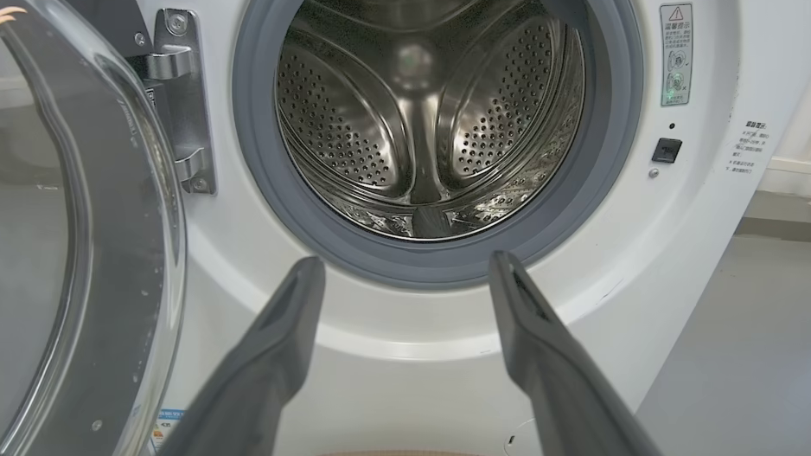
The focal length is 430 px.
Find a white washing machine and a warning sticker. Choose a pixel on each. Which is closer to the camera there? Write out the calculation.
White washing machine: pixel (506, 64), depth: about 59.5 cm
Warning sticker: pixel (674, 12), depth: about 31.1 cm
Comparison: 31.1 < 59.5
Closer to the camera: warning sticker
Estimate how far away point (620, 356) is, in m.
0.455
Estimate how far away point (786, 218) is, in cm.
119.9
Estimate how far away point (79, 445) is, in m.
0.229
